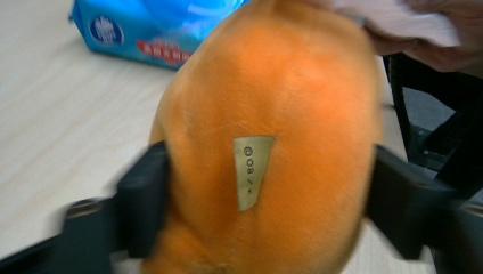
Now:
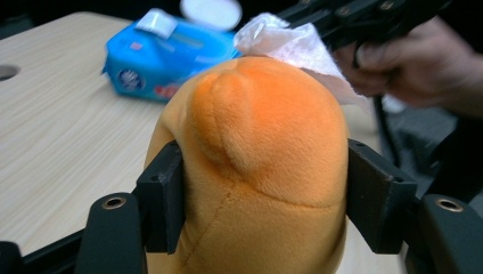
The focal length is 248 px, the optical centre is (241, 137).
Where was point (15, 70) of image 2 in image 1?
out of view
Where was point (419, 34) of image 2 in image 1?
out of view
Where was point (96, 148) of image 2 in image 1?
[57, 115]
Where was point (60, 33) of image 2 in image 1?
out of view
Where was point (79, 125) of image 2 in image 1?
[36, 84]
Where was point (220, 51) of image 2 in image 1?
[220, 3]
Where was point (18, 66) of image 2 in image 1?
out of view
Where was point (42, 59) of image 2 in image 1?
out of view
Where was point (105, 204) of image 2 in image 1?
on the gripper
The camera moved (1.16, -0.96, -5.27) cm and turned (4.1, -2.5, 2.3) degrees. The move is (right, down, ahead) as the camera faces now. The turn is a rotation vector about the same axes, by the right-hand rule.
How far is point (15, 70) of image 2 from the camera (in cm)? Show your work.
Same point in image 1: out of view, so can't triangulate
Depth ≈ 34.8 cm
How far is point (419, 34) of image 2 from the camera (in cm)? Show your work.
Same point in image 1: out of view, so can't triangulate
Depth ≈ 16.4 cm
